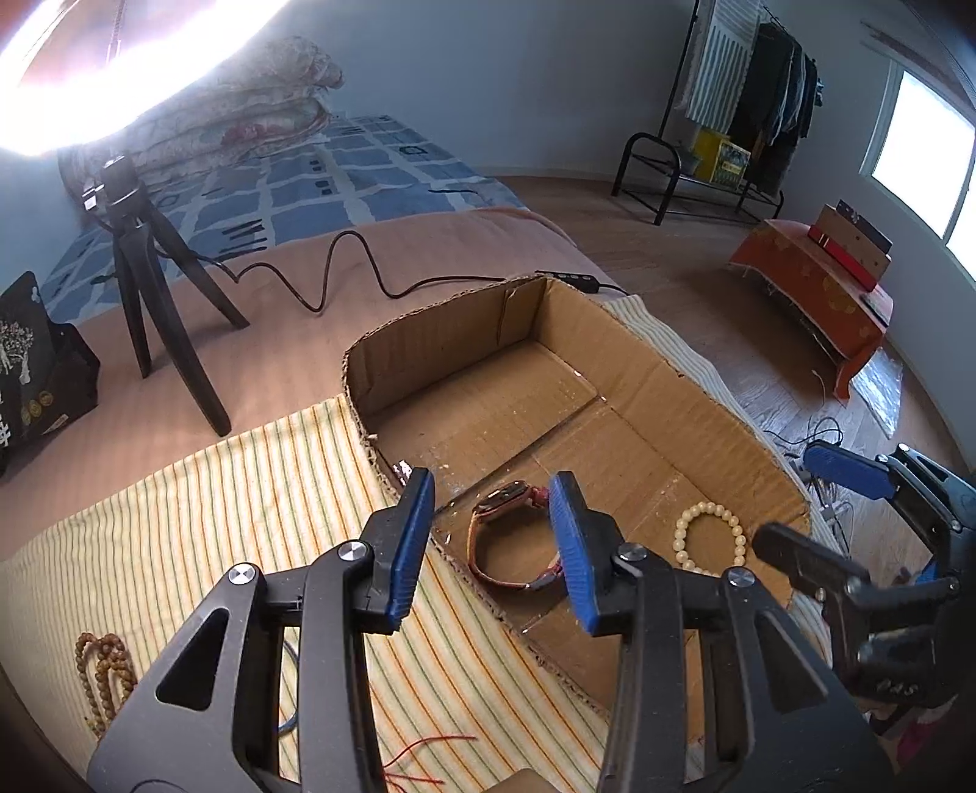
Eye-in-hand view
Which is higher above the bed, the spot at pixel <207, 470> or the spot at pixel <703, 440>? The spot at pixel <703, 440>.
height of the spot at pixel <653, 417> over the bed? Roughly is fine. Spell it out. Twenty-four millimetres.
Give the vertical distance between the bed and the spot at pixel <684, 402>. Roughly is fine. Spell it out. Fifty millimetres.
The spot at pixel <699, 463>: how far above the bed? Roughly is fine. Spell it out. Twenty-three millimetres.
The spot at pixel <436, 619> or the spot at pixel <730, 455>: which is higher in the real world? The spot at pixel <730, 455>.
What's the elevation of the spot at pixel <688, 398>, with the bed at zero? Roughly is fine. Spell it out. Fifty-four millimetres.
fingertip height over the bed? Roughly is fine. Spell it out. Eighty-six millimetres.
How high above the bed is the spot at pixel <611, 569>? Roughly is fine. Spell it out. One hundred twenty-seven millimetres.
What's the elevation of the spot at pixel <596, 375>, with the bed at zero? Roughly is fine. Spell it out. Twenty millimetres.
